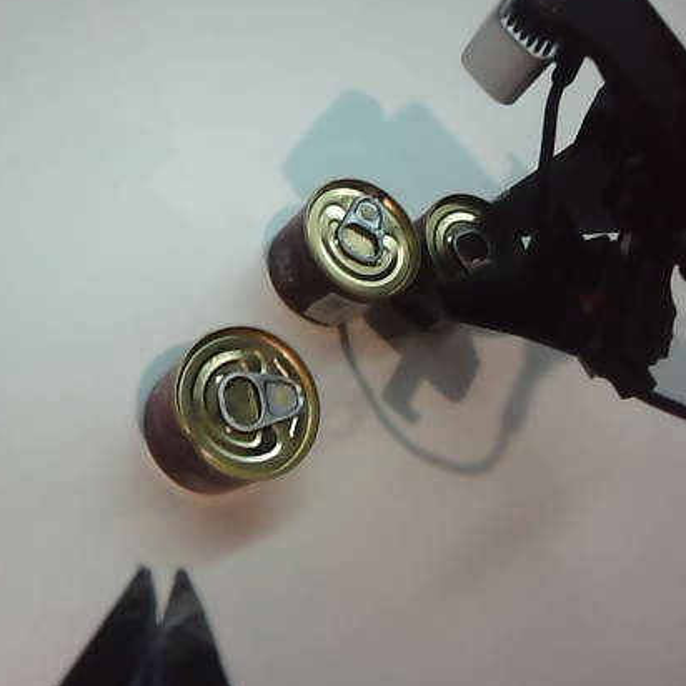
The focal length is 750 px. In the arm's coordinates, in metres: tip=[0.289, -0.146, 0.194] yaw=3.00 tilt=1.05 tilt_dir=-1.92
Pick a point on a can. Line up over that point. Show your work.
Can: pixel (232, 415)
Where the gripper would land: (10, 664)
Offset right in the image ≈ 0.056 m
Offset up in the image ≈ 0.076 m
Image right, in the arm's axes = (cos(yaw), sin(yaw)) = (cos(3.00), sin(3.00)) = (-0.990, 0.141)
Image up, in the arm's axes = (-sin(yaw), cos(yaw)) = (-0.141, -0.990)
Move = offset right * image right + offset up * image up = 0.056 * (-0.990, 0.141) + 0.076 * (-0.141, -0.990) = (-0.066, -0.067) m
Goal = tip + move = (0.289, -0.146) + (-0.066, -0.067) = (0.223, -0.213) m
Length of the move = sqrt((-0.066)^2 + (-0.067)^2) = 0.094 m
Lined up before the move (within 0.02 m)? 0.094 >= 0.02, so no
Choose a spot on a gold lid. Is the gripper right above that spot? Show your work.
Gold lid: pixel (358, 232)
Where the gripper would land: (10, 664)
Offset right in the image ≈ 0.108 m
Offset up in the image ≈ 0.160 m
Image right, in the arm's axes = (cos(yaw), sin(yaw)) = (cos(3.00), sin(3.00)) = (-0.990, 0.141)
Image up, in the arm's axes = (-sin(yaw), cos(yaw)) = (-0.141, -0.990)
Move = offset right * image right + offset up * image up = 0.108 * (-0.990, 0.141) + 0.160 * (-0.141, -0.990) = (-0.129, -0.143) m
Goal = tip + move = (0.289, -0.146) + (-0.129, -0.143) = (0.160, -0.289) m
Length of the move = sqrt((-0.129)^2 + (-0.143)^2) = 0.193 m
Lined up (within 0.02 m)? 0.193 >= 0.02, so no
